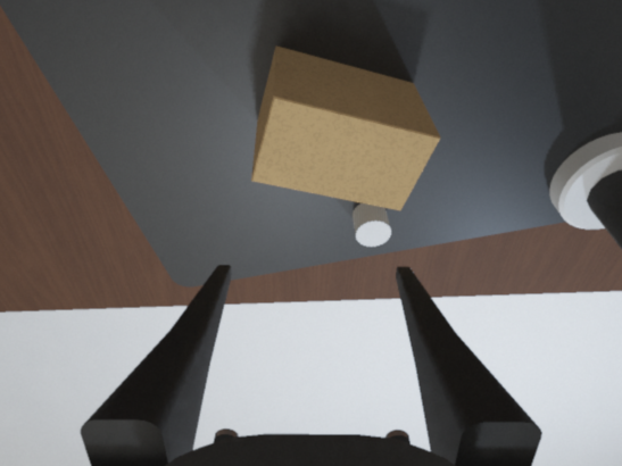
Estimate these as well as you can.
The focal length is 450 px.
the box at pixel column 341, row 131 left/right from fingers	0.6 inches right
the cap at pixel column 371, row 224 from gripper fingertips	7.8 inches
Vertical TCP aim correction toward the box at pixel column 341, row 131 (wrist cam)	Up
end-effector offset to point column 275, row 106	0.8 inches left, 1.6 inches up, 3.7 inches forward
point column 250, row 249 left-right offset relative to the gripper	2.4 inches left
